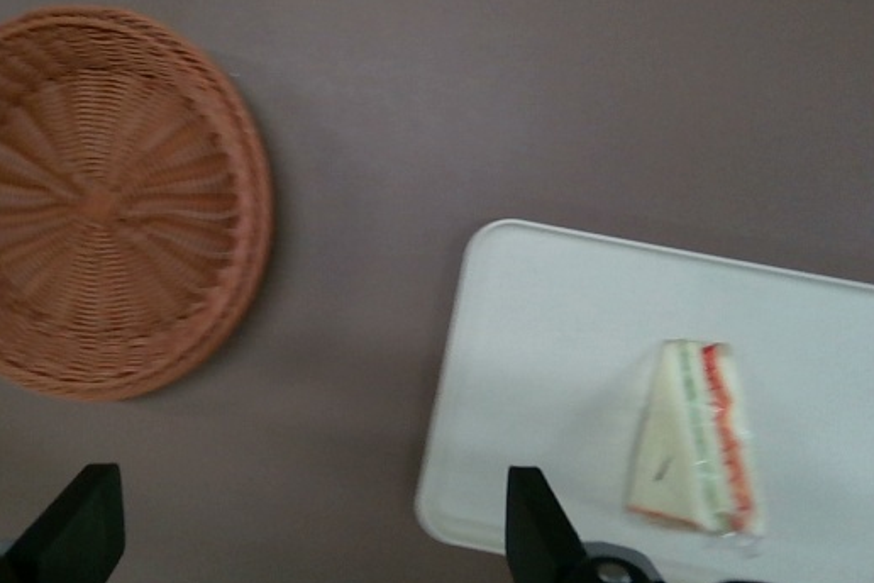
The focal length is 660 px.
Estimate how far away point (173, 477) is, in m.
0.551
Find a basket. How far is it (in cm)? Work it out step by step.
Pixel: (87, 212)
Opposite edges: (87, 7), (87, 399)
Apparent span = 399 - 7 = 392 px
Real span ≈ 28.8 cm
Depth = focal length * real span / apparent span = 660 * 28.8 / 392 = 48.5 cm
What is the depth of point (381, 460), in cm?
53.5
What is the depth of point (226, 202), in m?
0.517
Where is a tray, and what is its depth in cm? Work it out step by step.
Pixel: (564, 314)
Opposite edges: (655, 563), (716, 257)
Apparent span = sqrt((716 - 655)^2 + (563 - 257)^2) = 312 px
Real span ≈ 24.7 cm
Depth = focal length * real span / apparent span = 660 * 24.7 / 312 = 52.2 cm
